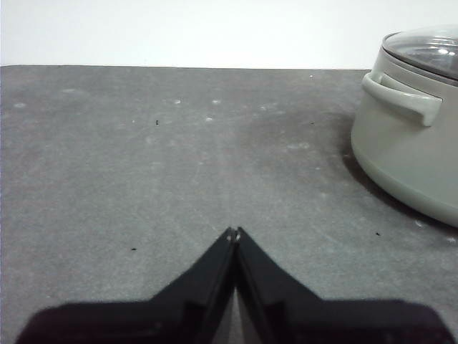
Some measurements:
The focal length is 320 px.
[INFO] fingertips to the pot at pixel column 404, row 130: 8.9 inches.
